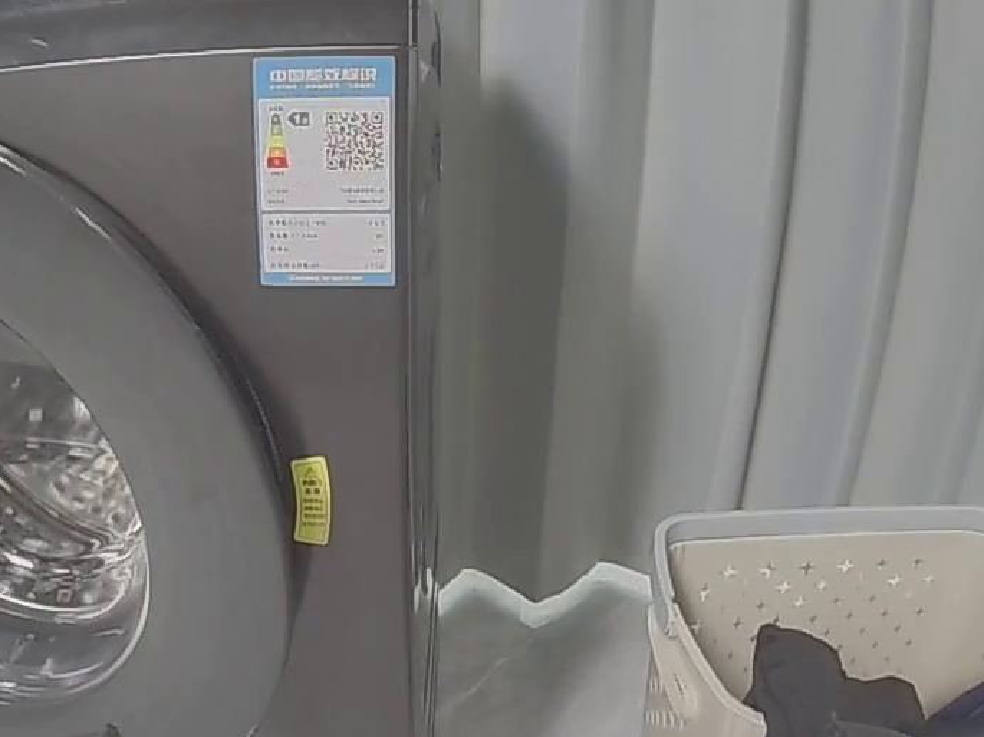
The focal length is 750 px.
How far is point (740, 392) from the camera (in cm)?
93.5
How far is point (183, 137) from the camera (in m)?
0.34
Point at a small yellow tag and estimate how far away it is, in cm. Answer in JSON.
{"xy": [308, 467], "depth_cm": 39.5}
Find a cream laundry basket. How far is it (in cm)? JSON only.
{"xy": [931, 596], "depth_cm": 65.0}
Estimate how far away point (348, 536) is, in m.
0.41
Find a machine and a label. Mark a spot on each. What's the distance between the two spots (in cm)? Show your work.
Machine: at (135, 344), depth ≈ 33.7 cm
Label: at (328, 114), depth ≈ 33.5 cm
Difference across the image ≈ 14.0 cm
Depth difference = 33.7 - 33.5 = 0.2 cm
Distance = sqrt(difference across the image^2 + depth difference^2) = sqrt(14.0^2 + 0.2^2) = 14.0 cm
